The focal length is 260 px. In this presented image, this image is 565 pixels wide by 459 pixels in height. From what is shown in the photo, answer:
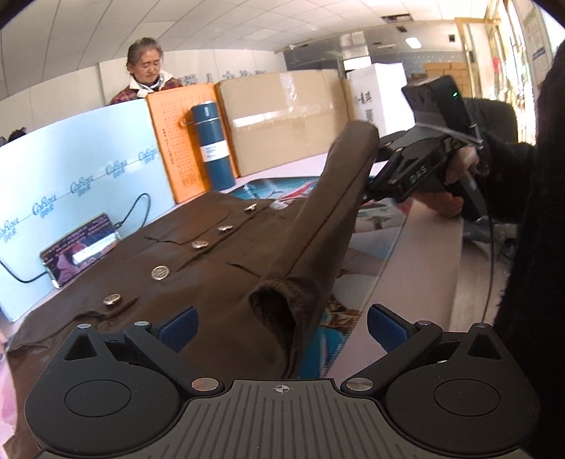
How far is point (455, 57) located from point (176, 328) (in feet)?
20.074

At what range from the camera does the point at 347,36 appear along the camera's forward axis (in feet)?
13.384

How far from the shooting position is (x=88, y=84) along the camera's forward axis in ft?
8.346

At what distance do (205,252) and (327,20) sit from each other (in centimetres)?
478.6

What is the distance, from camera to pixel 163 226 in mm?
386

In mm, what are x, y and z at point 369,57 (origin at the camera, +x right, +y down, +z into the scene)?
(1826, -3955, 4380)

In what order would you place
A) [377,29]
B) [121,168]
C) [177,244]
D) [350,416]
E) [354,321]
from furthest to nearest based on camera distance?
[377,29] → [121,168] → [177,244] → [354,321] → [350,416]

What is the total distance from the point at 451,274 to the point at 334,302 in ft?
0.365

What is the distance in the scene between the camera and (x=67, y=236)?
34.2 centimetres

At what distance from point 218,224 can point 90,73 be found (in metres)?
4.324

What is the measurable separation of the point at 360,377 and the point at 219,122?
0.611 meters

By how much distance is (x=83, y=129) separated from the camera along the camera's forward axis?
1.135 feet

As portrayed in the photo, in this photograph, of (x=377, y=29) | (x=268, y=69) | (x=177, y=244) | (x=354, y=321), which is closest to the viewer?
(x=354, y=321)

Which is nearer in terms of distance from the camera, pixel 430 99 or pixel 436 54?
pixel 430 99

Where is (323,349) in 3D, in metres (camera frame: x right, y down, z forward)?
(0.026, 0.070, 0.163)

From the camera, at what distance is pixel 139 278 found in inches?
10.33

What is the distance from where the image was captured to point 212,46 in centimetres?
373.0

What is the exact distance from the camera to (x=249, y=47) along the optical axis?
4.179 meters

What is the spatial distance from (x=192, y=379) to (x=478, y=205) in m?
0.321

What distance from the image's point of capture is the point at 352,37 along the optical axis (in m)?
4.103

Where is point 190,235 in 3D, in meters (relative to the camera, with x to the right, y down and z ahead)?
(-0.124, -0.010, 0.336)

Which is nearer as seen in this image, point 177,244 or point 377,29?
point 177,244

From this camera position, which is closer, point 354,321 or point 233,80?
point 354,321
